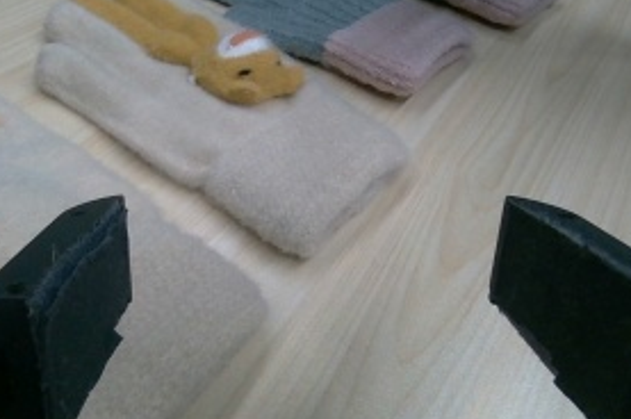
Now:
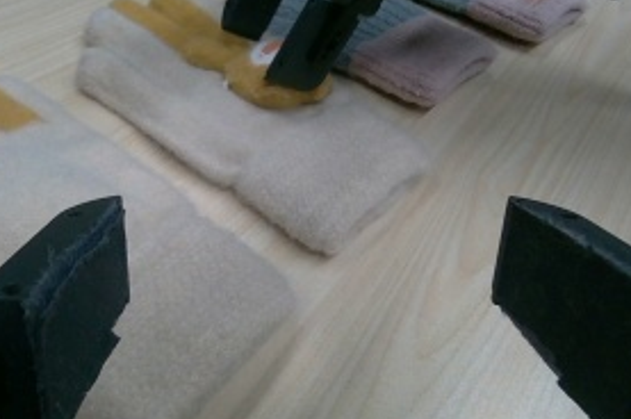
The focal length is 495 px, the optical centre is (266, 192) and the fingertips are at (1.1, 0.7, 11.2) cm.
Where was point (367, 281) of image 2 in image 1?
[344, 284]
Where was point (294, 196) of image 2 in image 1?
[266, 197]
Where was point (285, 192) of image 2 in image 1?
[256, 192]
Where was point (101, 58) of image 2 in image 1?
[61, 54]
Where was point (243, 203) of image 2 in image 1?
[212, 206]
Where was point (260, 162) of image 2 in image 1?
[230, 162]
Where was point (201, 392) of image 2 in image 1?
[165, 416]
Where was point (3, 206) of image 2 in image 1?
out of view
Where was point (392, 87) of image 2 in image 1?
[368, 77]
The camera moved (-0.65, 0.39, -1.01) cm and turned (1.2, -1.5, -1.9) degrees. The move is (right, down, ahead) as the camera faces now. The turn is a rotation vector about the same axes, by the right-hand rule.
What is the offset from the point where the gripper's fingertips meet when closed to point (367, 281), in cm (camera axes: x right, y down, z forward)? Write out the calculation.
Match in image 1: (344, 284)
Lens distortion: small
With the camera's turn undone = (344, 284) rotated by (-1.2, 1.5, 1.9) degrees = (354, 298)
Parallax in y = 298 − 281 = 17 px
Pixels from centre = 298 − 192 = 106 px
Depth = (focal length × move down − pixels from centre × move ahead) / parallax = (495 × 0.39 − 106 × (-1.01)) / 17 = (193.05 − (-107.06)) / 17 = 300.11 / 17 = 17.7 cm
Right of the camera = (x − centre x) × depth / focal length = (367 − 266) × 17.7 / 495 = 3.6 cm
Down from the camera = (y − centre y) × depth / focal length = (281 − 192) × 17.7 / 495 = 3.2 cm
From the fingertips = (right, down, depth) − fingertips = (3.6, 3.2, 17.7) − (1.1, 0.7, 11.2) = (2.5, 2.5, 6.5) cm
Would closing now pinch that exact spot? no
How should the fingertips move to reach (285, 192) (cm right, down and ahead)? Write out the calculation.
Match in image 1: (256, 192)
Lens distortion: small
With the camera's turn undone = (256, 192) rotated by (-1.2, 1.5, 1.9) degrees = (269, 202)
Parallax in x = 269 − 285 = -16 px
Pixels from centre = 269 − 266 = 3 px
Depth = (focal length × move right − pixels from centre × move ahead) / parallax = (495 × (-0.65) − 3 × (-1.01)) / (-16) = (-321.75 − (-3.03)) / (-16) = -318.72 / (-16) = 19.9 cm
Right of the camera = (x − centre x) × depth / focal length = (285 − 266) × 19.9 / 495 = 0.8 cm
Down from the camera = (y − centre y) × depth / focal length = (192 − 192) × 19.9 / 495 = 0.0 cm
From the fingertips = (right, down, depth) − fingertips = (0.8, 0.0, 19.9) − (1.1, 0.7, 11.2) = (-0.3, -0.7, 8.7) cm
Would closing now pinch that exact spot? no
